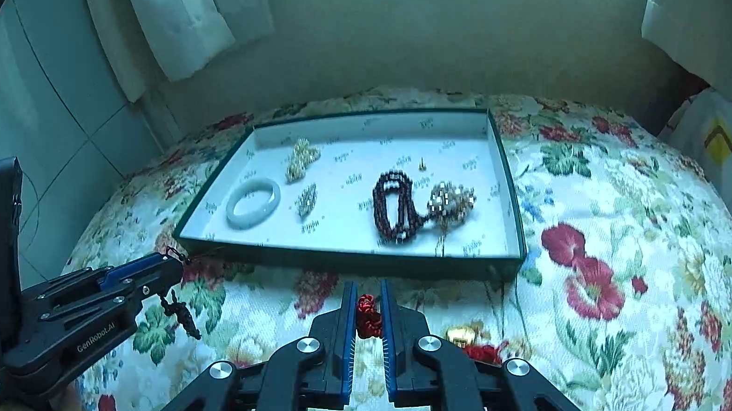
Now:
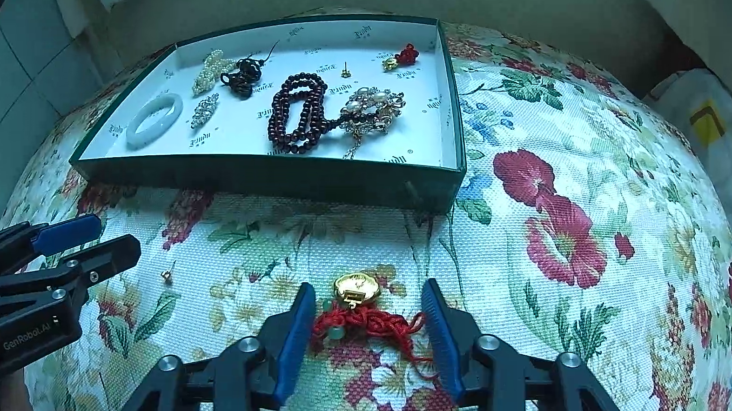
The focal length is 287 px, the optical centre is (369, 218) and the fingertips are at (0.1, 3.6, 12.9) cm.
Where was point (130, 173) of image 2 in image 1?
[245, 255]
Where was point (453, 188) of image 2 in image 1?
[518, 266]
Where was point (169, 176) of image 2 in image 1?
[289, 260]
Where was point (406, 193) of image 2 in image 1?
[487, 272]
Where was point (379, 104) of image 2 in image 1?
[457, 199]
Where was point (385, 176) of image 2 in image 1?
[473, 263]
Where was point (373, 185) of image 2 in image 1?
[464, 268]
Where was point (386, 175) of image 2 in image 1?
[474, 263]
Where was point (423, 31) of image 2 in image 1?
[476, 120]
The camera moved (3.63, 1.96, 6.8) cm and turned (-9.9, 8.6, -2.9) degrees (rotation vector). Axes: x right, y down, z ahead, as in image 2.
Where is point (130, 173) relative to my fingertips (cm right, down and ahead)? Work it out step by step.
Match in image 1: (245, 255)
Lens distortion: too large to triangulate
Estimated depth ≈ 15.4 cm
Right of the camera ≈ -17.6 cm
Down from the camera ≈ -3.3 cm
From the fingertips = (right, down, depth) − fingertips = (-17.6, -3.3, 15.4) − (0.1, 3.6, 12.9) = (-17.7, -6.9, 2.5) cm
Between the fingers? no
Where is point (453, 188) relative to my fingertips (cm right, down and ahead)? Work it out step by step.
Match in image 1: (518, 266)
Lens distortion: too large to triangulate
Estimated depth ≈ 12.8 cm
Right of the camera ≈ 3.9 cm
Down from the camera ≈ -1.4 cm
From the fingertips = (right, down, depth) − fingertips = (3.9, -1.4, 12.8) − (0.1, 3.6, 12.9) = (3.8, -5.0, -0.1) cm
Between the fingers? no
